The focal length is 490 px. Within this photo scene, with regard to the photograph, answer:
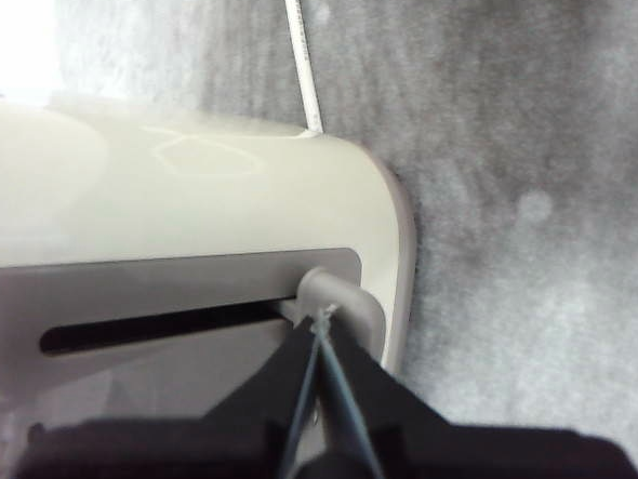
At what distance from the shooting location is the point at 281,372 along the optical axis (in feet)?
0.317

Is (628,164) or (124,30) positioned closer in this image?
(628,164)

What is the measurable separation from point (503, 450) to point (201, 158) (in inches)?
4.13

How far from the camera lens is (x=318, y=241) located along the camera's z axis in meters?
0.146

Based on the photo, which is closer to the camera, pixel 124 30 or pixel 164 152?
pixel 164 152

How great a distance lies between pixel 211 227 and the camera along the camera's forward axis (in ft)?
0.413

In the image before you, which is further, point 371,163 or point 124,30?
point 124,30

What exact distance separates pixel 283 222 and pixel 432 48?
8.5 cm

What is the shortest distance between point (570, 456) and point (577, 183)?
0.102 meters

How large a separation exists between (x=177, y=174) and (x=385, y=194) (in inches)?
2.90

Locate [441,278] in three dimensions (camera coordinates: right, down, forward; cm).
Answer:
(4.4, 1.4, 17.6)

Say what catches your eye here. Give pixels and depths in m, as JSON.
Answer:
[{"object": "button", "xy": [342, 305], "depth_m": 0.133}]

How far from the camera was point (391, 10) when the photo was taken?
18.2 cm

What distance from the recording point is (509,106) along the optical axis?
0.150 m

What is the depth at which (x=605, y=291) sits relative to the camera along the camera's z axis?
13.4 centimetres

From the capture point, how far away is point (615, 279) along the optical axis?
13.2 cm

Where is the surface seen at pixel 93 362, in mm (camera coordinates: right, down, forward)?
(-52, 29, 115)

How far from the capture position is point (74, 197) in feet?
0.362
